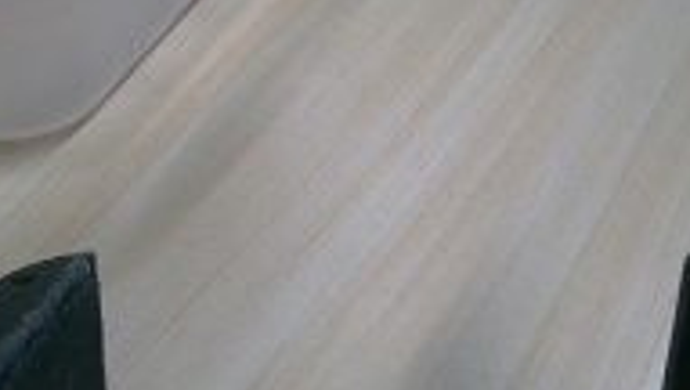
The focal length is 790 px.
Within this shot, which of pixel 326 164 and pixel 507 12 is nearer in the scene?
pixel 326 164

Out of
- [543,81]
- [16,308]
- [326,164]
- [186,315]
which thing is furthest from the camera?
[543,81]

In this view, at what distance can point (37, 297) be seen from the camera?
74 mm

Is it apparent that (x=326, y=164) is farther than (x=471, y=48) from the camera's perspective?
No

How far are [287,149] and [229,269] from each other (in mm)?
31

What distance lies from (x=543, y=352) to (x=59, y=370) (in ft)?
0.337

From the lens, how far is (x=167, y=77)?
0.172m

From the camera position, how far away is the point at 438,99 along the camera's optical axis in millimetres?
180

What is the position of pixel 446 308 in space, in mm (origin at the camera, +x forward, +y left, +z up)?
(152, -20, -22)

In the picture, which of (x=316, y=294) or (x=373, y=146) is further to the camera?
(x=373, y=146)

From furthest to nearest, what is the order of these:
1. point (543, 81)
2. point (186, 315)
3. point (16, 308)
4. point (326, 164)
point (543, 81) > point (326, 164) > point (186, 315) > point (16, 308)

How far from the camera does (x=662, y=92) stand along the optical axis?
7.55 inches

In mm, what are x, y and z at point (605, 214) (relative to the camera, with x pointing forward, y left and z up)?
(170, -56, -4)

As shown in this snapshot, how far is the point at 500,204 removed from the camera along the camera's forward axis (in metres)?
0.167

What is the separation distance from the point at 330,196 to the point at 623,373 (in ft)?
0.220

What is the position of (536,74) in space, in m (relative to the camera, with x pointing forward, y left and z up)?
(0.189, -0.045, 0.028)

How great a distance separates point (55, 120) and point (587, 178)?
112mm

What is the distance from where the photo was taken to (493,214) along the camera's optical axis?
166 mm

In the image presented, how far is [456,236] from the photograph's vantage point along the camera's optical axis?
16.2 centimetres

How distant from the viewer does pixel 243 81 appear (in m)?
0.174

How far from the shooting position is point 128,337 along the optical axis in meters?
0.139

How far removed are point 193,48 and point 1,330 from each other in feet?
0.387

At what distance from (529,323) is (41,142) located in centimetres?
10.4
